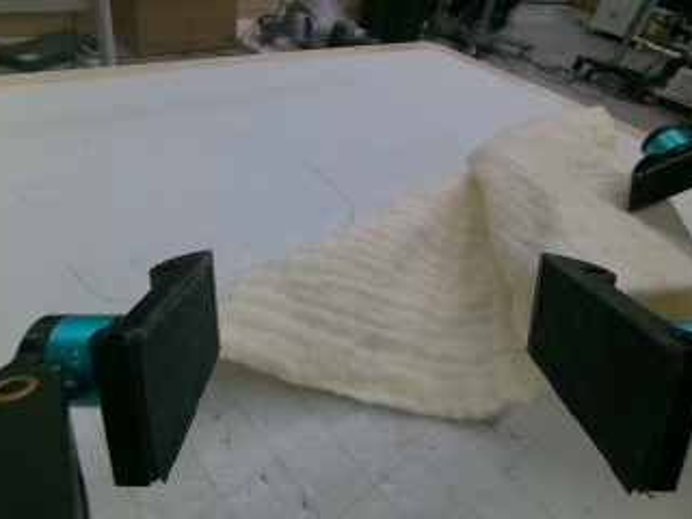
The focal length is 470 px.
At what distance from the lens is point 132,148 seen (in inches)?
10.48

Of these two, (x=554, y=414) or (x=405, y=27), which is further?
(x=405, y=27)

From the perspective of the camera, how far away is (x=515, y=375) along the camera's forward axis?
0.588 ft

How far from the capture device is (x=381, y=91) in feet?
1.354

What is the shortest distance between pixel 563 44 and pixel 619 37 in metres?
0.752

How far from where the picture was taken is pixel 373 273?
0.193 m

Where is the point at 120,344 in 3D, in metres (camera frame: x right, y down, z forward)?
(-0.031, 0.012, 0.062)

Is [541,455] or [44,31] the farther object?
[44,31]

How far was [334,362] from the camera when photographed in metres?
0.167

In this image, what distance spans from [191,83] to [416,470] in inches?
12.56

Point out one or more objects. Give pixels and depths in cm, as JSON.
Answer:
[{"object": "cloth", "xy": [444, 314], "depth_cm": 19.5}]

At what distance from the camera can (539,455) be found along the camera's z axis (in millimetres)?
162

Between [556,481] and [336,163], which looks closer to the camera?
[556,481]

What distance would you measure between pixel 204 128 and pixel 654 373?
0.948 ft

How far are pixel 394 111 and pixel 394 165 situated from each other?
0.095 meters

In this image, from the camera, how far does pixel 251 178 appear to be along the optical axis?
26.4 centimetres

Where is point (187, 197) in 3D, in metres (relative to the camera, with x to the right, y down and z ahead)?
(-0.082, -0.032, 0.239)

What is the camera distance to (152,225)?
0.711 ft
